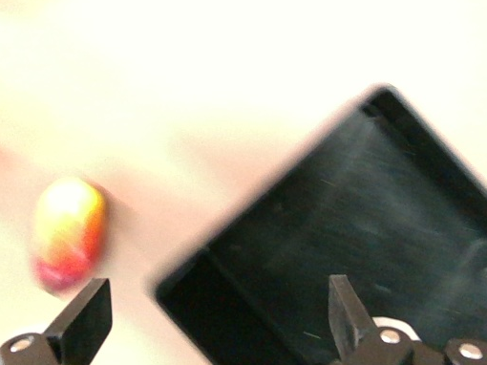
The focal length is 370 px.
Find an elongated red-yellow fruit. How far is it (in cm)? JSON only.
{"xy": [72, 207], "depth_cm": 37.1}
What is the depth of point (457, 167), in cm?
33.3
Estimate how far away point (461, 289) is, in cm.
34.7
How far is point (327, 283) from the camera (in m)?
0.371
